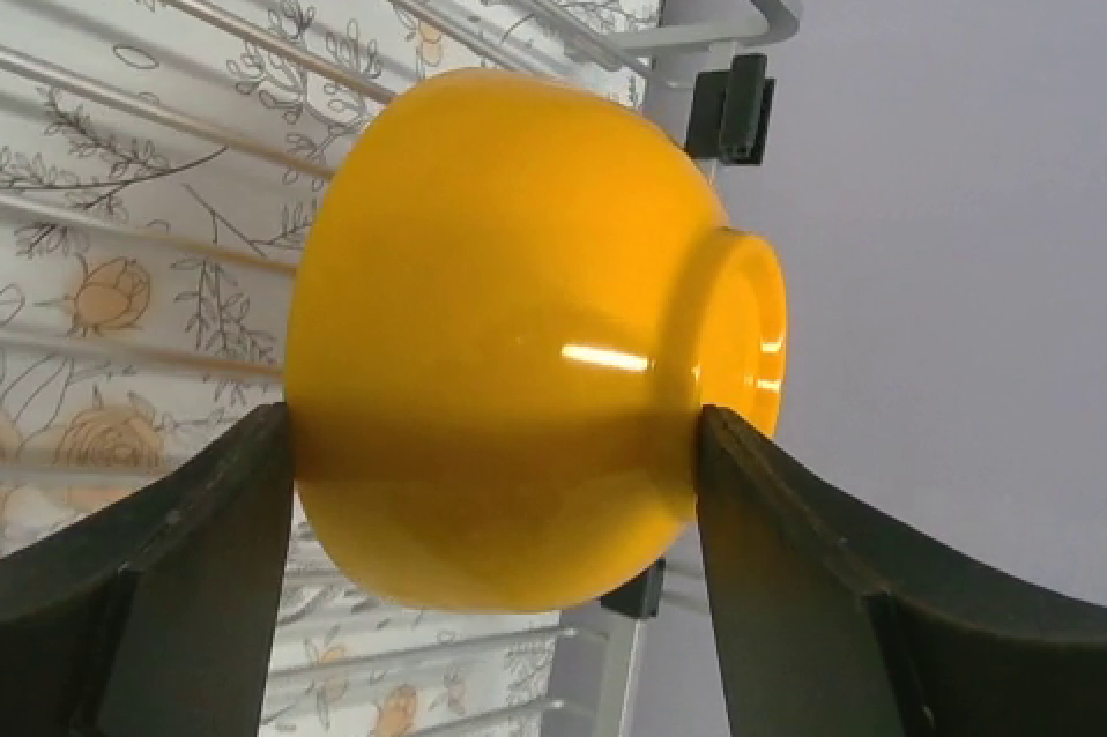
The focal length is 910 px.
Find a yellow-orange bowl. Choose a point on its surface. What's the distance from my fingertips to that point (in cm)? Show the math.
Where the fingertips would meet: at (500, 427), depth ~ 14.9 cm
Yellow-orange bowl: at (525, 299), depth ~ 12.8 cm
Ahead = object depth - fingertip depth = 12.8 - 14.9 = -2.1 cm
Right of the fingertips ~ 0.4 cm
Down from the fingertips ~ -2.1 cm
Distance = sqrt(ahead**2 + right**2 + down**2) = sqrt((-2.1)**2 + 0.4**2 + (-2.1)**2) = 3.0 cm
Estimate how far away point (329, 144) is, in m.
0.263
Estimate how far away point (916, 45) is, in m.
0.363
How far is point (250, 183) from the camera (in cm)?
24.4
